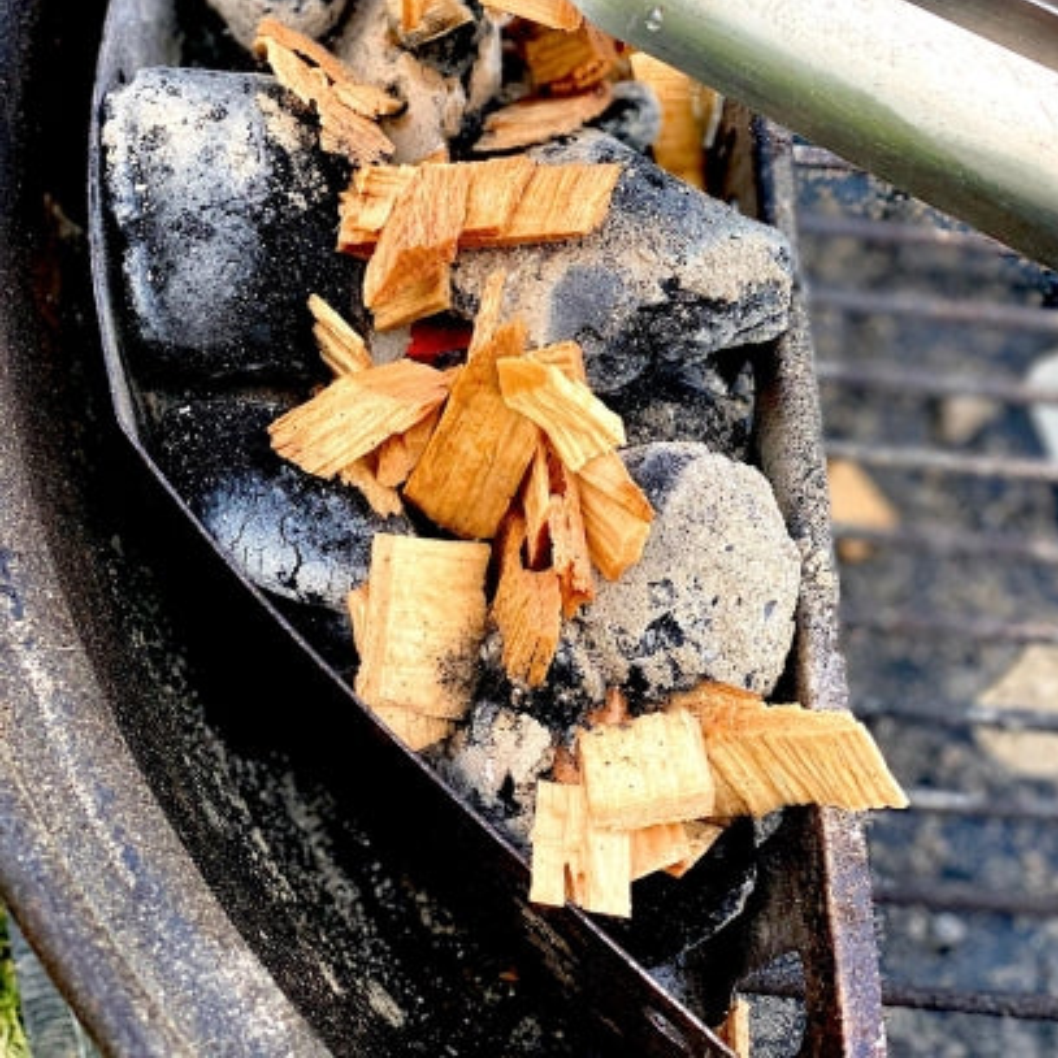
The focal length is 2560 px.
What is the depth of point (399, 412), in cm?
49.7
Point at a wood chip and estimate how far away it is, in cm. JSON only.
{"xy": [788, 757], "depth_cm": 47.1}
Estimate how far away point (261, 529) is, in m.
0.496
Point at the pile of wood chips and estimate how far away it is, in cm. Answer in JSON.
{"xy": [518, 396], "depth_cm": 48.4}
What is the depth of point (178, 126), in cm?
50.7
